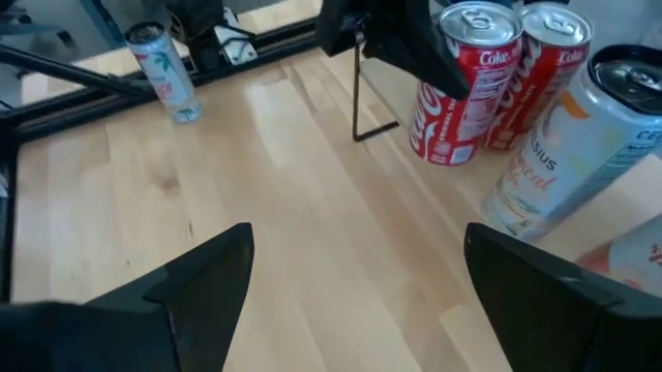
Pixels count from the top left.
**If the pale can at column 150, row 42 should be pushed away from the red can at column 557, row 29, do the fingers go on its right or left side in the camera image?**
Right.

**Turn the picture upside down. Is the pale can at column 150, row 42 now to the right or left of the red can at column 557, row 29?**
Right.

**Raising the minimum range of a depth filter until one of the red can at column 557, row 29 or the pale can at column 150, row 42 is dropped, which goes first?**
The red can.

